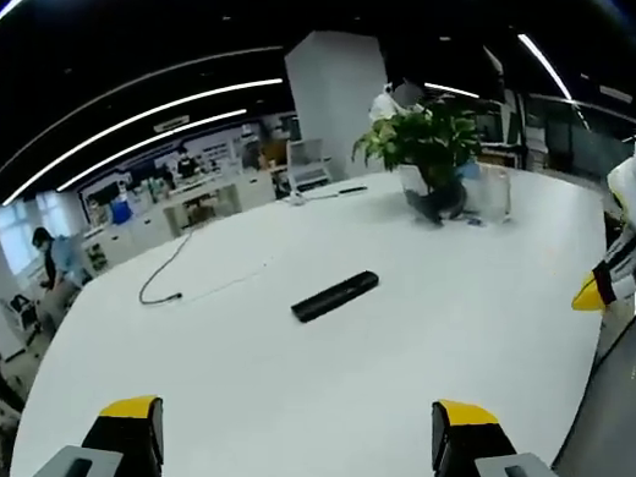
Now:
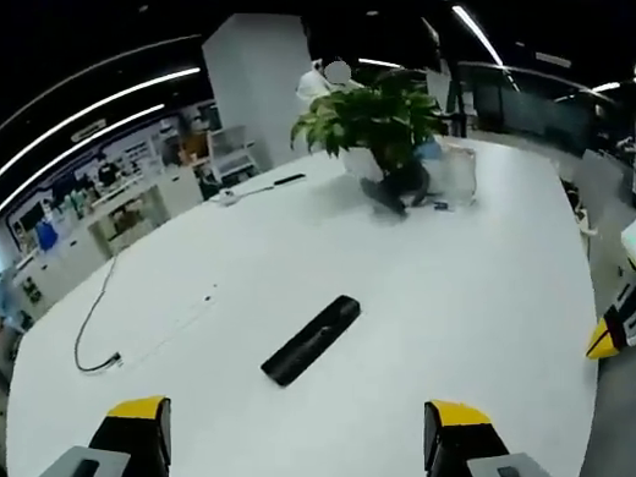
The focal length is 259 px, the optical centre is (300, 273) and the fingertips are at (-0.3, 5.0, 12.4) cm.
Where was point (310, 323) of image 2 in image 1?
[339, 284]
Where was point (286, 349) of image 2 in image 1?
[315, 298]
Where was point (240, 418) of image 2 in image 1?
[263, 340]
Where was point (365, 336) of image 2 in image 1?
[377, 300]
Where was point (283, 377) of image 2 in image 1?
[306, 316]
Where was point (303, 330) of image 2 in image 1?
[333, 288]
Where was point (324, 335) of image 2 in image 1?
[347, 294]
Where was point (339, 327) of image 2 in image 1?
[359, 290]
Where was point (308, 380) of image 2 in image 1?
[326, 322]
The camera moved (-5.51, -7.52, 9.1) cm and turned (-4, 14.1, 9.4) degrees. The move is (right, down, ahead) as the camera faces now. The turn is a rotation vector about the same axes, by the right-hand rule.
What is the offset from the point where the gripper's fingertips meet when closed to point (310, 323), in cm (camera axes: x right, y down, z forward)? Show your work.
Match in image 1: (339, 284)
Lens distortion: small
With the camera's turn undone = (339, 284) rotated by (4, -14.1, -9.4) degrees = (275, 265)
Parallax in y = 265 - 323 = -58 px
Pixels from centre = 265 - 273 = -8 px
Depth = (focal length * move down - pixels from centre * move ahead) / parallax = (259 * (-7.52) - (-8) * 9.1) / (-58) = (-1947.68 - (-72.8)) / (-58) = -1874.88 / (-58) = 32.3 cm
Right of the camera = (x - centre x) * depth / focal length = (310 - 300) * 32.3 / 259 = 1.2 cm
Down from the camera = (y - centre y) * depth / focal length = (323 - 273) * 32.3 / 259 = 6.2 cm
Offset = (right, down, depth) - fingertips = (1.2, 6.2, 32.3) - (-0.3, 5.0, 12.4) = (1.5, 1.2, 19.9) cm
Between the fingers? no
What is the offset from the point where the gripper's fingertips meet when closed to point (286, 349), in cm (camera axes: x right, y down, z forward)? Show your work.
Match in image 1: (315, 298)
Lens distortion: small
With the camera's turn undone = (315, 298) rotated by (4, -14.1, -9.4) degrees = (253, 283)
Parallax in y = 283 - 349 = -66 px
Pixels from centre = 283 - 273 = 10 px
Depth = (focal length * move down - pixels from centre * move ahead) / parallax = (259 * (-7.52) - 10 * 9.1) / (-66) = (-1947.68 - 91) / (-66) = -2038.68 / (-66) = 30.9 cm
Right of the camera ~ -1.8 cm
Down from the camera ~ 9.3 cm
Offset = (right, down, depth) - fingertips = (-1.8, 9.3, 30.9) - (-0.3, 5.0, 12.4) = (-1.5, 4.3, 18.5) cm
Between the fingers? no
